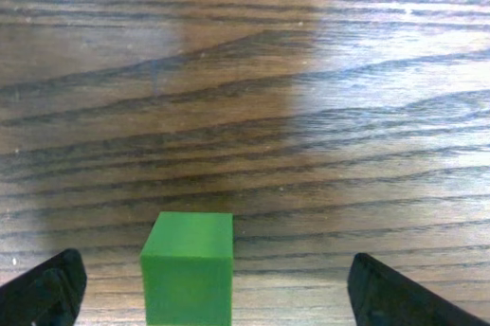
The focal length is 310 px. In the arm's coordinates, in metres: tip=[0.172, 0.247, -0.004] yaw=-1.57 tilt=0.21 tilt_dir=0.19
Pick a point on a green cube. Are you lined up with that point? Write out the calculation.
Green cube: pixel (189, 268)
Where the gripper would land: (215, 269)
Offset right in the image ≈ -0.007 m
Offset up in the image ≈ 0.008 m
Image right, in the arm's axes = (cos(yaw), sin(yaw)) = (cos(-1.57), sin(-1.57)) = (0.001, -1.000)
Image up, in the arm's axes = (-sin(yaw), cos(yaw)) = (1.000, 0.001)
Move = offset right × image right + offset up × image up = -0.007 × (0.001, -1.000) + 0.008 × (1.000, 0.001) = (0.008, 0.007) m
Goal = tip + move = (0.172, 0.247) + (0.008, 0.007) = (0.180, 0.254) m
Distance to move = √(0.008² + 0.007²) = 0.011 m
Lined up (within 0.02 m)? 0.011 < 0.02, so yes
